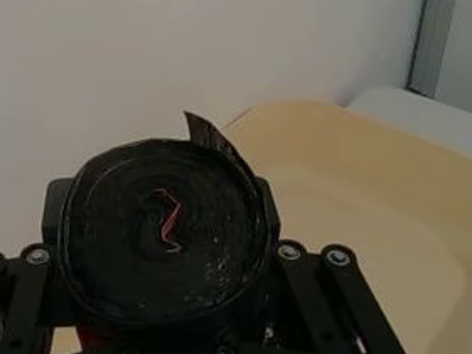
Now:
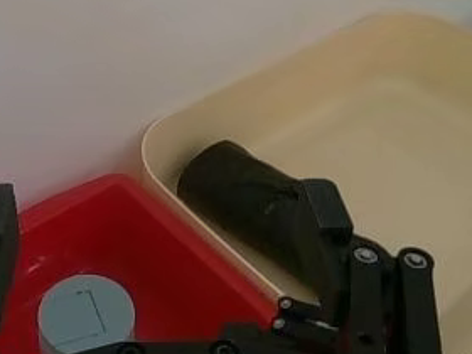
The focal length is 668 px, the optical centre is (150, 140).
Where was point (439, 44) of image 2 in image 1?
[320, 126]
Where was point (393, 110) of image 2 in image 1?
[287, 201]
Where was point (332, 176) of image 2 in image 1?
hidden
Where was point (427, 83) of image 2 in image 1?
[318, 165]
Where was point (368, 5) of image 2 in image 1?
[239, 101]
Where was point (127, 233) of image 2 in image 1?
out of view
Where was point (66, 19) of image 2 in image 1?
out of view
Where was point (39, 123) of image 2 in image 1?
out of view
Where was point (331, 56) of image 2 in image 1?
hidden
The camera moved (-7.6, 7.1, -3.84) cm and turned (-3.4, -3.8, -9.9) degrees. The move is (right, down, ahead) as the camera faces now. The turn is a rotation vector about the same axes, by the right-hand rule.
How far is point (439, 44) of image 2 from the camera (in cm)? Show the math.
Same point in image 1: (320, 126)
Lens distortion: small
With the camera's turn undone = (320, 126) rotated by (3.4, 3.8, 9.9) degrees = (372, 120)
Disparity in y = 120 − 44 = 76 px
Pixels from centre = 120 − 140 = -20 px
Depth = (focal length × move down − pixels from centre × move ahead) / disparity = (668 × 7.1 − (-20) × (-3.84)) / 76 = (4742.8 − 76.8) / 76 = 4666 / 76 = 61.4 cm
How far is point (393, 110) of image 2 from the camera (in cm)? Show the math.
Same point in image 1: (287, 201)
Lens distortion: small
With the camera's turn undone = (287, 201) rotated by (3.4, 3.8, 9.9) degrees = (324, 189)
Disparity in y = 189 − 110 = 79 px
Pixels from centre = 189 − 140 = 49 px
Depth = (focal length × move down − pixels from centre × move ahead) / disparity = (668 × 7.1 − 49 × (-3.84)) / 79 = (4742.8 − (-188.16)) / 79 = 4930.96 / 79 = 62.4 cm
